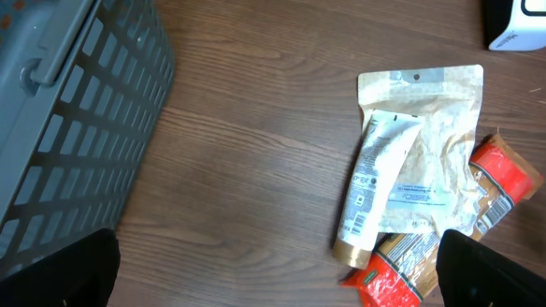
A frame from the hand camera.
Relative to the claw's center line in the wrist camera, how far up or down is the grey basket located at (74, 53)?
Up 3.8 cm.
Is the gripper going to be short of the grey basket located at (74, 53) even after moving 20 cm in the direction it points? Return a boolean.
False
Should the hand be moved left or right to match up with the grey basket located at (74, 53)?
Left.
